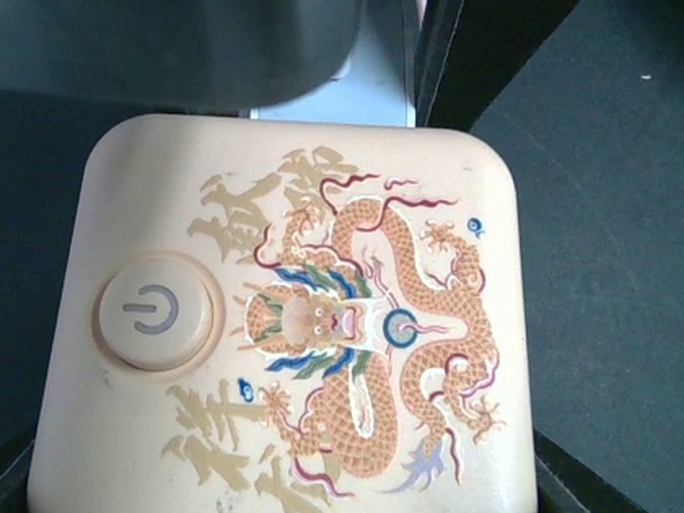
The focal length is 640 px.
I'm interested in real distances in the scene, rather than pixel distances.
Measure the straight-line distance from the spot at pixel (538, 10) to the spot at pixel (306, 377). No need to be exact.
Approximately 6 cm.
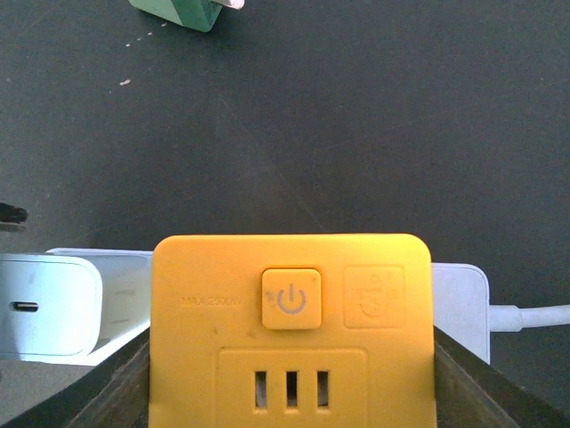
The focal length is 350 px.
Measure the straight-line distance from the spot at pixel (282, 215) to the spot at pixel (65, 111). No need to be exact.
Approximately 12 cm.
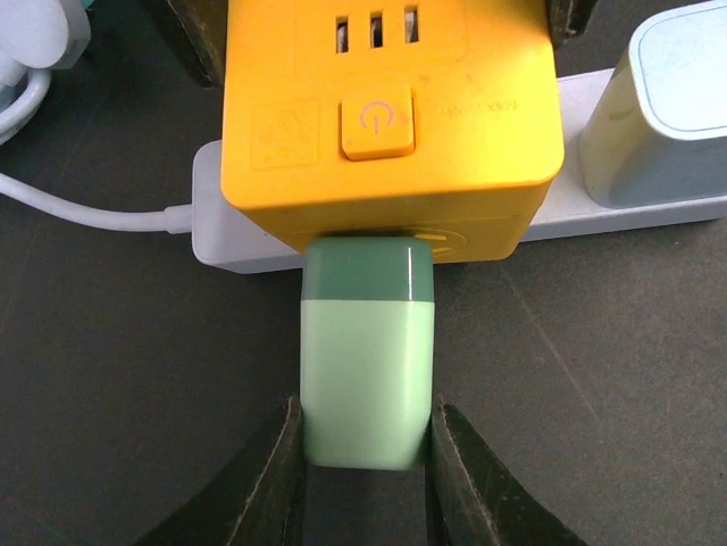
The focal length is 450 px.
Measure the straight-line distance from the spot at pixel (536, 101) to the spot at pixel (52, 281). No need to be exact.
Approximately 20 cm.
